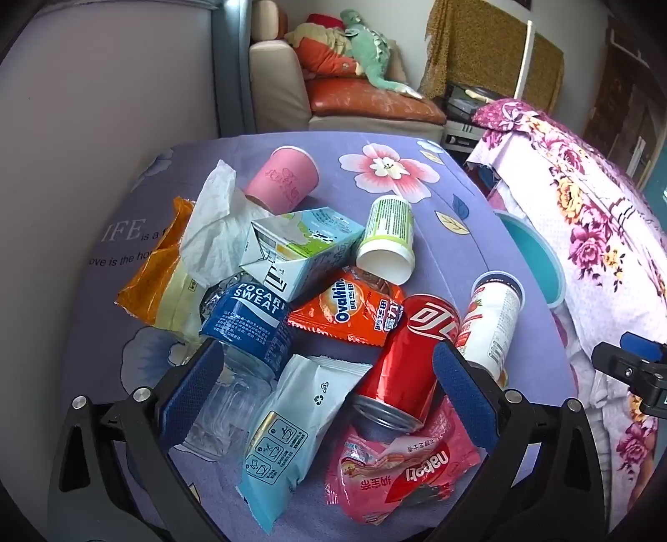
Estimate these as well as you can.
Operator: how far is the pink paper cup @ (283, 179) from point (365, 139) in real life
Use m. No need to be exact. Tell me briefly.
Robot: Point (365, 139) and the pink paper cup @ (283, 179) are 0.28 m apart.
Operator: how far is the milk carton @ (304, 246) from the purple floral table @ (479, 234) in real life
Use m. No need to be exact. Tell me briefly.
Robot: The purple floral table @ (479, 234) and the milk carton @ (304, 246) are 0.27 m apart.
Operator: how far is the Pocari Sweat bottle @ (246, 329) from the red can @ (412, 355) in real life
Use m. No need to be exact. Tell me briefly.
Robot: The red can @ (412, 355) and the Pocari Sweat bottle @ (246, 329) are 0.11 m apart.
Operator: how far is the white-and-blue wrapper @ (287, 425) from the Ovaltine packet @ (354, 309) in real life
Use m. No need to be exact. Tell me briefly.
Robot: The Ovaltine packet @ (354, 309) and the white-and-blue wrapper @ (287, 425) are 0.09 m apart.
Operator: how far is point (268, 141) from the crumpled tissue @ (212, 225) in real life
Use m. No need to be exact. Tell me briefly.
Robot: The crumpled tissue @ (212, 225) and point (268, 141) are 0.31 m apart.
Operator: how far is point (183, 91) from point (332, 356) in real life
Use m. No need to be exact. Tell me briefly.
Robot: Point (332, 356) and point (183, 91) are 0.79 m apart.
